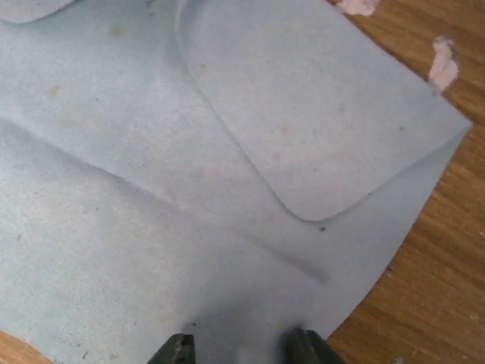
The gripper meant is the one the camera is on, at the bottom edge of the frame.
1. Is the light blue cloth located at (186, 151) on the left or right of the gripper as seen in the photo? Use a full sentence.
From the hand's current position, the light blue cloth located at (186, 151) is to the left.
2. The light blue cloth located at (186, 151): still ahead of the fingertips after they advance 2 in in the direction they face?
nope
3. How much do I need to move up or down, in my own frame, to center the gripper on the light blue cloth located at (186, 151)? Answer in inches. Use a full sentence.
The vertical component of the light blue cloth located at (186, 151)'s offset from the gripper axis, in the wrist image, is 1.7 in up.
